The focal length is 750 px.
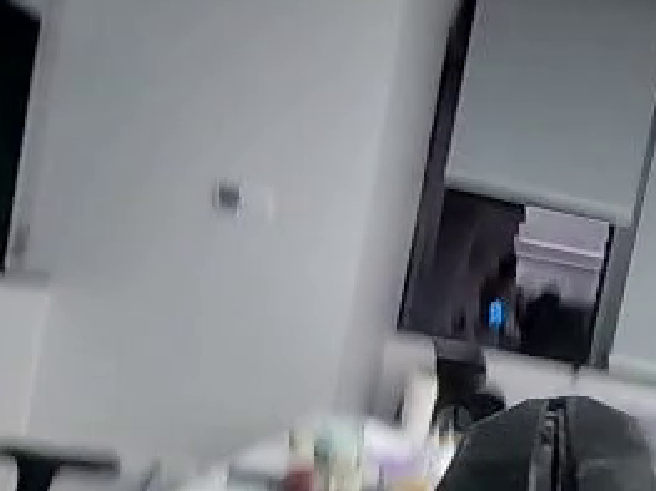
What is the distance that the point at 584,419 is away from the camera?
7.8 centimetres

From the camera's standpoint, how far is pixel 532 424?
8.0 centimetres

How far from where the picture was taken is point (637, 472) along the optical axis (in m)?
0.066

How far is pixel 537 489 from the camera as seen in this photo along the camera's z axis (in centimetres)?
6.9
